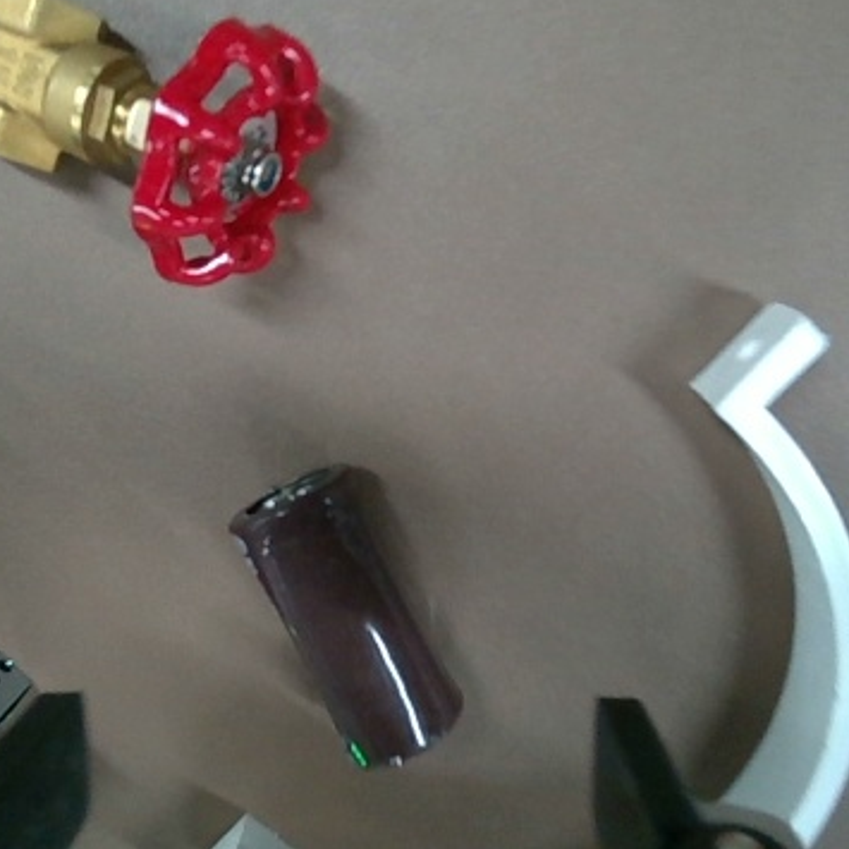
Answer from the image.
In the wrist camera image, does the red-handled brass valve seen at [223, 139] need to be moved right or left to be at the dark brown electrolytic capacitor seen at [393, 701]? Format: JSON
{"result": "right"}

To drag the dark brown electrolytic capacitor seen at [393, 701] across to the red-handled brass valve seen at [223, 139], does it go up or down in the image? Format: JSON
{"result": "up"}

